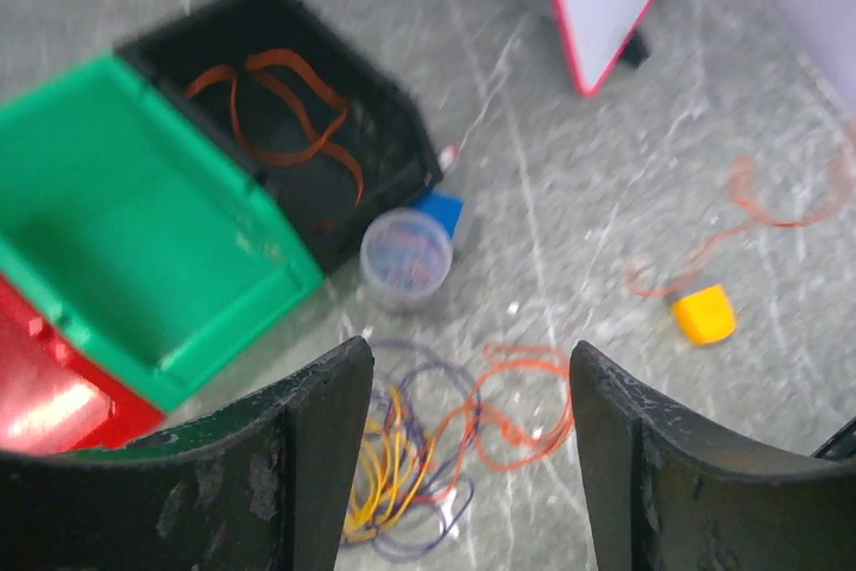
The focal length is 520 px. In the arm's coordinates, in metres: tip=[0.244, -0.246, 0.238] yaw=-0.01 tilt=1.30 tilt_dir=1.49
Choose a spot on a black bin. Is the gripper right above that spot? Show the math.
Black bin: pixel (238, 29)
Spot straight below the gripper: (399, 438)
Offset right in the picture ~ -0.141 m
Offset up in the picture ~ 0.262 m
Picture right, in the arm's axes = (cos(yaw), sin(yaw)) = (cos(-0.01), sin(-0.01)) = (1.000, -0.010)
Picture up, in the arm's axes = (-sin(yaw), cos(yaw)) = (0.010, 1.000)
Move = offset right * picture right + offset up * picture up = -0.141 * (1.000, -0.010) + 0.262 * (0.010, 1.000) = (-0.138, 0.263) m
Goal = tip + move = (0.244, -0.246) + (-0.138, 0.263) = (0.106, 0.017) m
Distance to move = sqrt((-0.138)**2 + 0.263**2) = 0.297 m
Lined up (within 0.02 m)? 0.297 >= 0.02, so no
